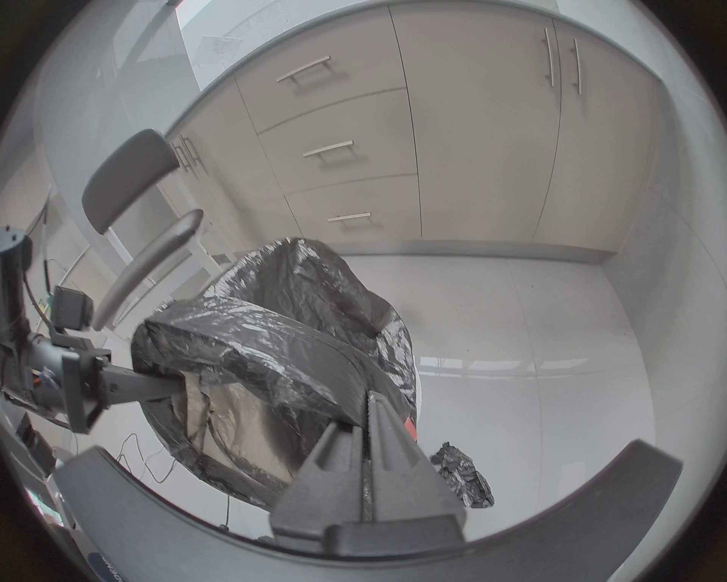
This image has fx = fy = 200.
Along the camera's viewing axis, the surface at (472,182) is 44.6 centimeters out.
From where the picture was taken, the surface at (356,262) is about 80.9 centimeters away.
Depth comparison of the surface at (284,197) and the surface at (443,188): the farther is the surface at (284,197).
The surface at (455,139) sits 37.7 centimeters from the camera.
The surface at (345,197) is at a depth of 58.4 centimeters.
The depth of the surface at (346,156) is 47.9 centimeters.
